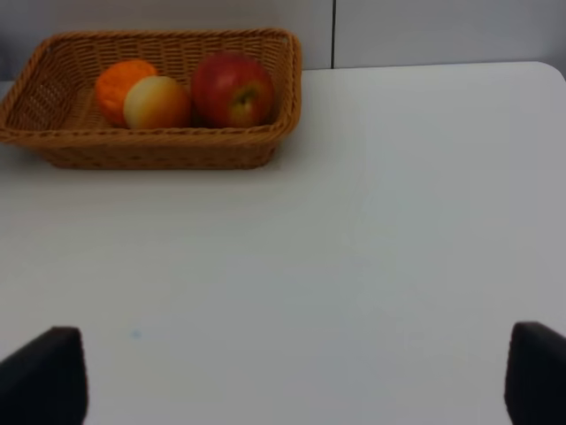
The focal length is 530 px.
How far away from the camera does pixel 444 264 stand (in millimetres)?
468

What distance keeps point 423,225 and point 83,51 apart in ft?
1.410

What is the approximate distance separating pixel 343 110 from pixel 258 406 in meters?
0.368

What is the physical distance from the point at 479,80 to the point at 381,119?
5.79 inches

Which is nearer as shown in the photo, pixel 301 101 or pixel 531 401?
pixel 531 401

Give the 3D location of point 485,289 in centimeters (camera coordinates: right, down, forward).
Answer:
(17.0, 6.1, 44.9)

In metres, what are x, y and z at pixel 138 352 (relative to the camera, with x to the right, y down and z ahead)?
(-0.113, 0.107, 0.420)

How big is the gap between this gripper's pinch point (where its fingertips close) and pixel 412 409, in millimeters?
296

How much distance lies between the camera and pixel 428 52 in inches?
26.47

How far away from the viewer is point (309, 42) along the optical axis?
2.154ft

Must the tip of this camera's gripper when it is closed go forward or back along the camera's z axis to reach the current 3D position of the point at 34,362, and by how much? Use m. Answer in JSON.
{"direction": "back", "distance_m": 0.021}

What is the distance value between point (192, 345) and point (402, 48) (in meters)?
0.453

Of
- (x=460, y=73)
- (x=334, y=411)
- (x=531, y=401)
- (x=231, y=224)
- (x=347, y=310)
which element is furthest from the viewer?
(x=460, y=73)

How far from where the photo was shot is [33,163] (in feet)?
1.907

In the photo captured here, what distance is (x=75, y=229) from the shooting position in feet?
1.680

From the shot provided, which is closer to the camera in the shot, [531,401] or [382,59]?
[531,401]

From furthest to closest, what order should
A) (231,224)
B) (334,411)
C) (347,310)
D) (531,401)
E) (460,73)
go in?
(460,73), (231,224), (347,310), (334,411), (531,401)

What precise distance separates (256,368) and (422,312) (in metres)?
0.142

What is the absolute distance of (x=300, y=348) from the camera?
0.417 metres

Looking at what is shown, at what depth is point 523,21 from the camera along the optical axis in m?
0.645

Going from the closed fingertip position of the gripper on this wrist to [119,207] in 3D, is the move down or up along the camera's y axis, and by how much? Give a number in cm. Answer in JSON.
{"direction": "up", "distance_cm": 3.9}

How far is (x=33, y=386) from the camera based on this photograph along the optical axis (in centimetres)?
9.7

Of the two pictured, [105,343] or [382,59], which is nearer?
[105,343]

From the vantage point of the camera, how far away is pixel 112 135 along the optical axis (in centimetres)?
49.8

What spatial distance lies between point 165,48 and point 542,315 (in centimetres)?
47.6

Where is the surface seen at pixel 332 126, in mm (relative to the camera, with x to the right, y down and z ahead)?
(57, -103, 608)

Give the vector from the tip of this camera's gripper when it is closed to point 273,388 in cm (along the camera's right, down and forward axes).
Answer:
(-1.1, 9.6, 27.6)
